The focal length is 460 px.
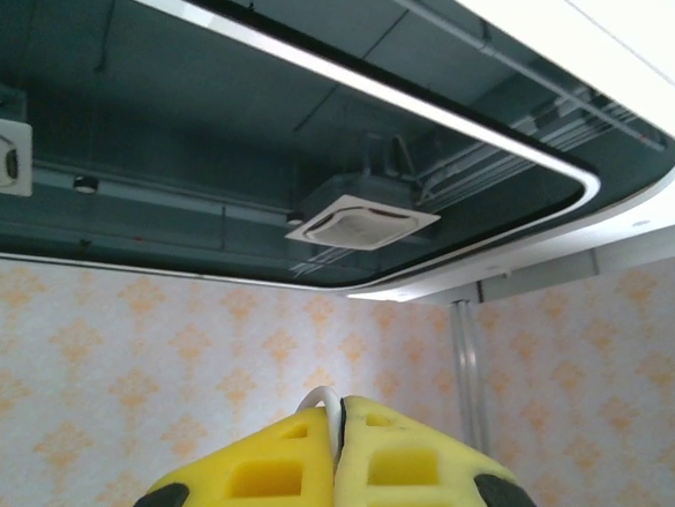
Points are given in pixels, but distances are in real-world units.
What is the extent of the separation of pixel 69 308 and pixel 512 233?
11.343 ft

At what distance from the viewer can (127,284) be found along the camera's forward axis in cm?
61.3

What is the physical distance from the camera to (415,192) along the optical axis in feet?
11.84

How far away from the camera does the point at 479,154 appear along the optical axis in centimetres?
302.5

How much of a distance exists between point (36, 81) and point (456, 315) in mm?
3047

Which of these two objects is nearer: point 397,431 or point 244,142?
point 397,431

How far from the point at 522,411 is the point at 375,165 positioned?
9.162ft

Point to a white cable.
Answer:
[328, 402]

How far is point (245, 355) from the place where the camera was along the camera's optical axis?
683 mm

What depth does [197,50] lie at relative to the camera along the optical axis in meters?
2.72

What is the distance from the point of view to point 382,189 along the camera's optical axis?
11.044 feet

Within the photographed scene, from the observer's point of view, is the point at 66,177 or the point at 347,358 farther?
the point at 66,177

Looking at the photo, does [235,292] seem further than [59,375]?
Yes

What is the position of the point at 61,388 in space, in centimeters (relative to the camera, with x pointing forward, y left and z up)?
(54.3, 33.3, -16.3)

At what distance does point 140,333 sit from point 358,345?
363mm

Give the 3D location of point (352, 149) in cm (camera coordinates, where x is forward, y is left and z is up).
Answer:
(359.7, -12.0, 82.0)

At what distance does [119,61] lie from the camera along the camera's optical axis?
8.935ft

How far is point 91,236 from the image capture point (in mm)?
3422
